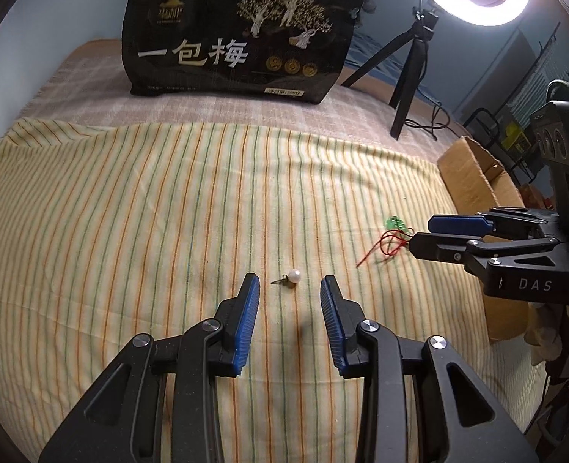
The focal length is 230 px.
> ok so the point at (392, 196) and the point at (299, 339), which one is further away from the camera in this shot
point at (392, 196)
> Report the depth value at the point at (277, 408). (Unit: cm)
10.2
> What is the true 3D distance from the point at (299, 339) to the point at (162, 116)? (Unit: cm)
21.1
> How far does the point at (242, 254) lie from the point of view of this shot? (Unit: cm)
13.9
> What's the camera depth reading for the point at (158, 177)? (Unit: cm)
14.3
